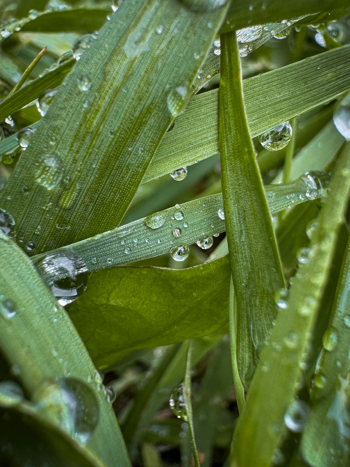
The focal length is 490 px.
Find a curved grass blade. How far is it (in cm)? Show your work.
Location: (244, 221)
Edges: (228, 36), (247, 386)
Size in the image = √((247 - 228)² + (386 - 36)²) = 351 px
True size ≈ 3.1 cm
Distance = focal length × true size / size in the image = 490 × 3.1 / 351 = 4.3 cm
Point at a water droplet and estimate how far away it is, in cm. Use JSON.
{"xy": [70, 405], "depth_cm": 3.6}
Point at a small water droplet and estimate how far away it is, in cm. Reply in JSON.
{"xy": [178, 403], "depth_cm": 4.9}
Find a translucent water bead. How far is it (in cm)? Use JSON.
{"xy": [64, 275], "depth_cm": 4.4}
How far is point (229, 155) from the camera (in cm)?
4.5
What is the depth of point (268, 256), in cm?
4.4
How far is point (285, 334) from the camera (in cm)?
3.6
